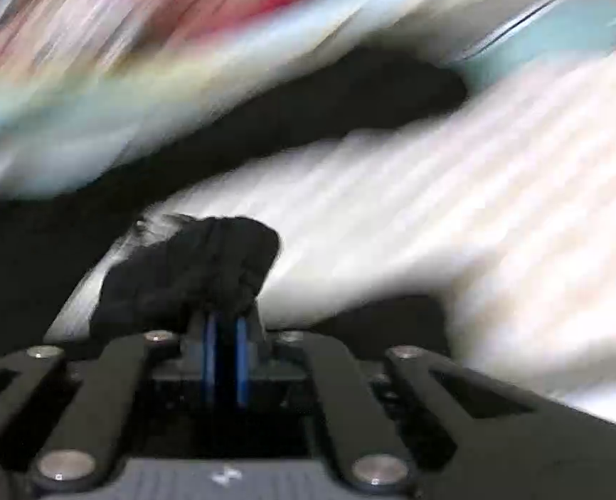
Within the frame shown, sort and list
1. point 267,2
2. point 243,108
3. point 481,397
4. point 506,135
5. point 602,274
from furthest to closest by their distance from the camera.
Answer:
point 267,2, point 243,108, point 506,135, point 602,274, point 481,397

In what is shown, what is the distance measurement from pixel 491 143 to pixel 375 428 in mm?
254

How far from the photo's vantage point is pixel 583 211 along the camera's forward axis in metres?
0.223

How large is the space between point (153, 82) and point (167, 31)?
10.8 centimetres

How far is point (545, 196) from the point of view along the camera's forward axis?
238 mm

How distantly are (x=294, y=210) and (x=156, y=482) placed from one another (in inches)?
9.87

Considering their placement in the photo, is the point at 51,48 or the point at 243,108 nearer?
the point at 243,108

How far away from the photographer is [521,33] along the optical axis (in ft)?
1.268

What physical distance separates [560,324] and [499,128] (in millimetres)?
144

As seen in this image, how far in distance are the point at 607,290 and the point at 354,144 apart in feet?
0.634

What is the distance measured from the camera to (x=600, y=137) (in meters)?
0.254

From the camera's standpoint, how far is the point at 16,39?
0.752 meters

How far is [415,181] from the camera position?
28.5 centimetres

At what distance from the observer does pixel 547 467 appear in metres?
0.058

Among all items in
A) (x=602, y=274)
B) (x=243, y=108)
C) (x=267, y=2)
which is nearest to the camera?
(x=602, y=274)

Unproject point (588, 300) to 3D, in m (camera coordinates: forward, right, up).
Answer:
(0.194, 0.115, -0.023)

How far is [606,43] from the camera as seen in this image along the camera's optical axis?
12.57 inches

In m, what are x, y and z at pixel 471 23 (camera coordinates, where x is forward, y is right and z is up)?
(0.428, 0.152, 0.195)

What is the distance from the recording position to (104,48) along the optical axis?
67.3 cm

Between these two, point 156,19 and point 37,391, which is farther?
point 156,19

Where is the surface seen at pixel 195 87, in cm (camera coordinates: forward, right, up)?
(55.6, -12.2, 17.8)

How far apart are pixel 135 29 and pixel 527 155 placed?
1.941 ft

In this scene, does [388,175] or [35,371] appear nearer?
[35,371]
